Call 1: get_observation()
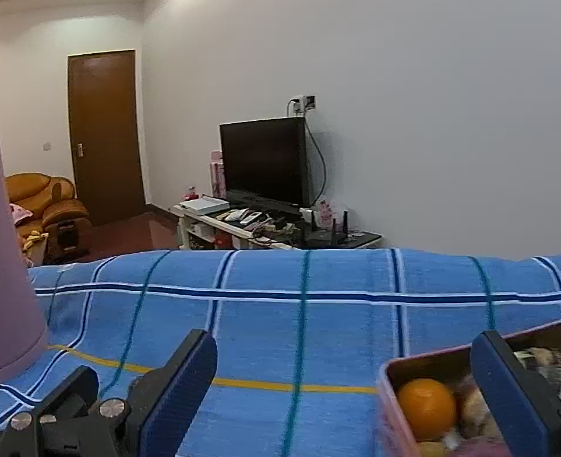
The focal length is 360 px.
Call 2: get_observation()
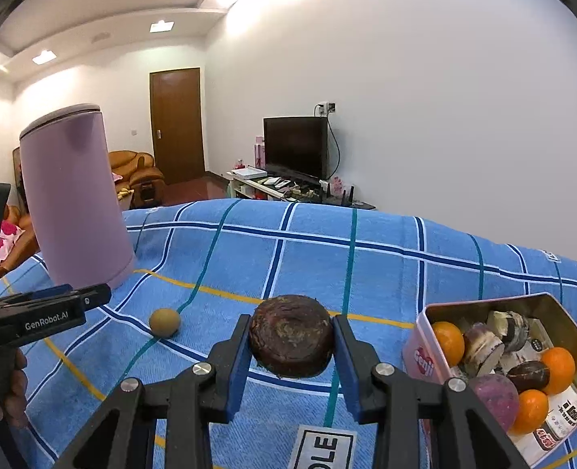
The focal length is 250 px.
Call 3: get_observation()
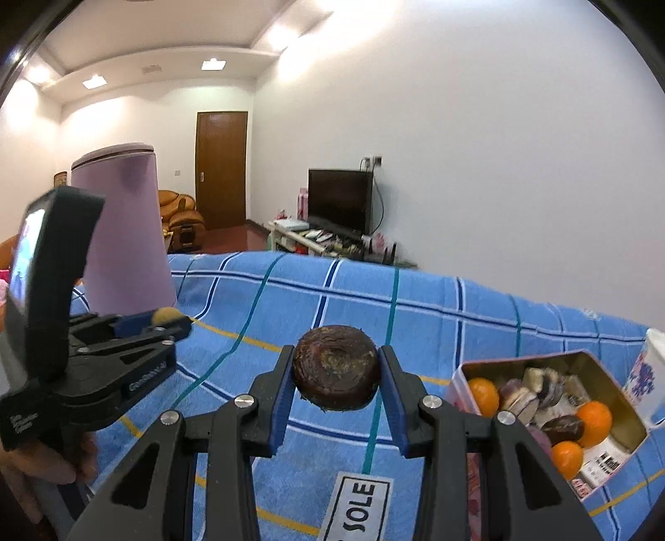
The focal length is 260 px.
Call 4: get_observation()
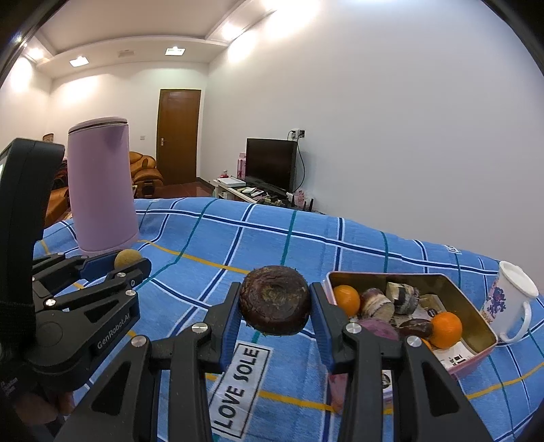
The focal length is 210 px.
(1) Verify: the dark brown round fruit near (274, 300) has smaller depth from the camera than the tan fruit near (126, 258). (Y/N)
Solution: Y
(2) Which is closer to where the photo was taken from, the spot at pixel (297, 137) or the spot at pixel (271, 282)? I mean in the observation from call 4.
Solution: the spot at pixel (271, 282)
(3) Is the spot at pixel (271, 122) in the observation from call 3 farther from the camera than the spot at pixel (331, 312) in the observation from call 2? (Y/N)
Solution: Y
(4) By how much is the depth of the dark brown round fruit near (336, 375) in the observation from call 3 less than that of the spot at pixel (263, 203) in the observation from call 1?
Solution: 1.925 m
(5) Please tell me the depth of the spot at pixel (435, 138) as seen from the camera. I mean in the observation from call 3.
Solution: roughly 1.227 m
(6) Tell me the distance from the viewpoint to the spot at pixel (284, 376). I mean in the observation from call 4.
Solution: roughly 0.151 m
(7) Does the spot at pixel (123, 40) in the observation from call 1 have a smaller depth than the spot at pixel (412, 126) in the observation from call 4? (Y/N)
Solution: N
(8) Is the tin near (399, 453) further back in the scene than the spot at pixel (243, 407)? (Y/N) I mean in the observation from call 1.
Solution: N
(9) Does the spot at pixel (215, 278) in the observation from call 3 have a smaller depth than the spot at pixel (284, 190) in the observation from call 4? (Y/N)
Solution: Y
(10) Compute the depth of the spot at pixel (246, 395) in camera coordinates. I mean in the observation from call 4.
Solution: roughly 0.129 m
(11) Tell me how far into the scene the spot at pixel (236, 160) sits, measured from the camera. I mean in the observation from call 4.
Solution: roughly 2.736 m
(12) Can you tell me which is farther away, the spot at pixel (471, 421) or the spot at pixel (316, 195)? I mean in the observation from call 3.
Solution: the spot at pixel (316, 195)
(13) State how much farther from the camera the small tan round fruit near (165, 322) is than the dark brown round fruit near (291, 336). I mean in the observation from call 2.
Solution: roughly 0.086 m
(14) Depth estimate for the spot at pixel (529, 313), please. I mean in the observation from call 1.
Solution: roughly 0.238 m
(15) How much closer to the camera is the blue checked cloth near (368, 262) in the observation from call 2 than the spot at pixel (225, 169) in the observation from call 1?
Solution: 2.059 m
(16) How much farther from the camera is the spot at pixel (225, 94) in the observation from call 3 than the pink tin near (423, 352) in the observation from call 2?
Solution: 2.978 m
